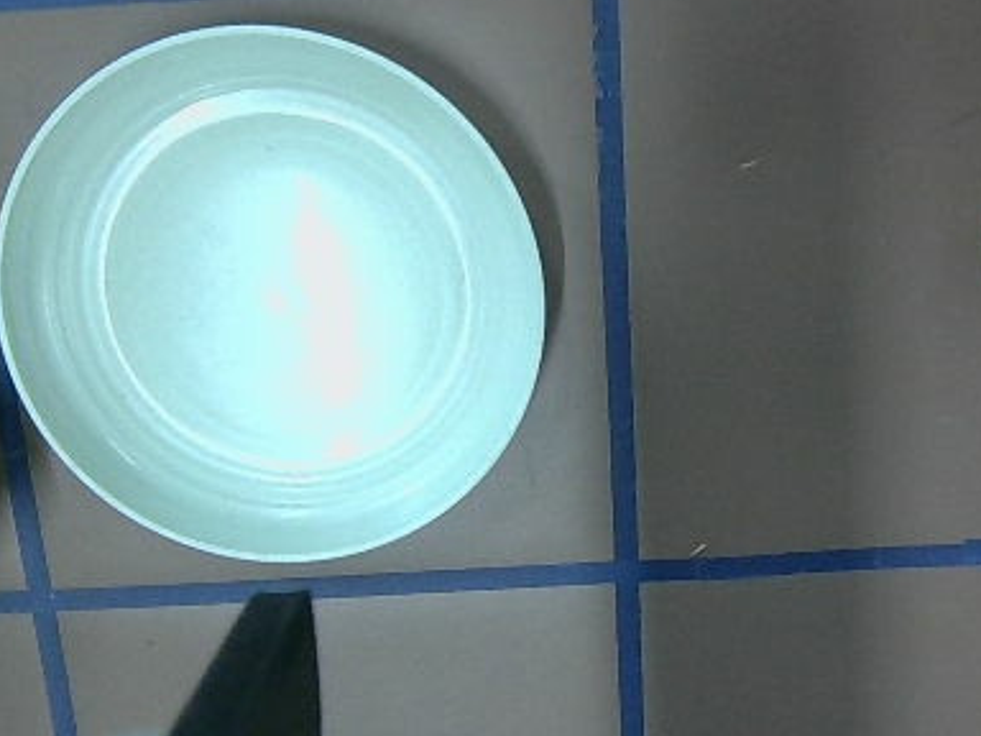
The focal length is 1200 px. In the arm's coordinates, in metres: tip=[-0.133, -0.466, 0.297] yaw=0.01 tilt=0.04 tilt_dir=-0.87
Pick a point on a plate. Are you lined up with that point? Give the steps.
Plate: pixel (269, 282)
Spot straight below the gripper: (613, 237)
Offset right in the picture ≈ -0.128 m
Offset up in the picture ≈ -0.013 m
Picture right, in the arm's axes = (cos(yaw), sin(yaw)) = (cos(0.01), sin(0.01)) = (1.000, 0.010)
Picture up, in the arm's axes = (-sin(yaw), cos(yaw)) = (-0.010, 1.000)
Move = offset right × picture right + offset up × picture up = -0.128 × (1.000, 0.010) + (-0.013) × (-0.010, 1.000) = (-0.128, -0.014) m
Goal = tip + move = (-0.133, -0.466) + (-0.128, -0.014) = (-0.261, -0.480) m
Distance to move = √((-0.128)² + (-0.014)²) = 0.129 m
Lined up (within 0.02 m)? 0.129 ≥ 0.02, so no
